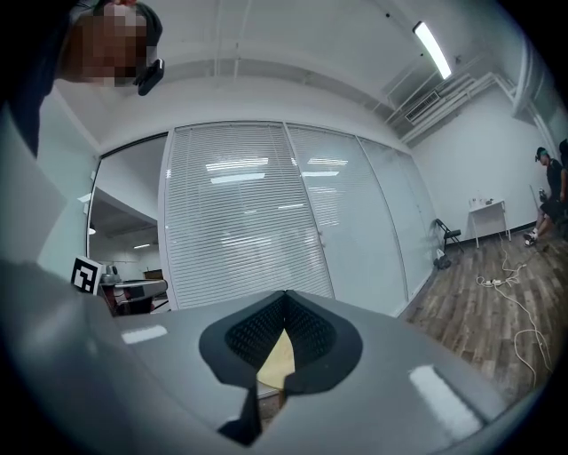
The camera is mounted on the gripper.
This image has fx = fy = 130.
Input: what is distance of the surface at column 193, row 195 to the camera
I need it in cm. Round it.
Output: 85 cm.
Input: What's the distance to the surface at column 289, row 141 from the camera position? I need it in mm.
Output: 1206 mm.
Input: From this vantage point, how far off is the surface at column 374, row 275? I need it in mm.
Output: 1115 mm.
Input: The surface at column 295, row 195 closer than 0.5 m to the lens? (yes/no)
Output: No.
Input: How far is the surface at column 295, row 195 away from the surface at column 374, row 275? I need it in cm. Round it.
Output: 106 cm.
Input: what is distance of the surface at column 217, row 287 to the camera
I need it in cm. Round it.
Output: 76 cm.
